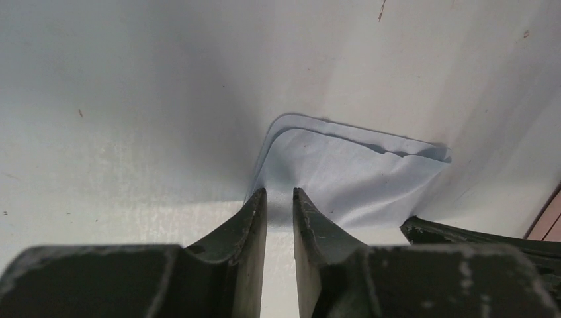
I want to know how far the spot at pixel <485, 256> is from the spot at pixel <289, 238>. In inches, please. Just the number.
6.1
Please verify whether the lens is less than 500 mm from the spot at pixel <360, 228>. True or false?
true
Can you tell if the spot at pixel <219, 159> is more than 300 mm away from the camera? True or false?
false
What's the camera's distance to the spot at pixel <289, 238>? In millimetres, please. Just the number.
181
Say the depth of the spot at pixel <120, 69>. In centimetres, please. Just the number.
10.0
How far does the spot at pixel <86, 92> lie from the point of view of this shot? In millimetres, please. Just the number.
99
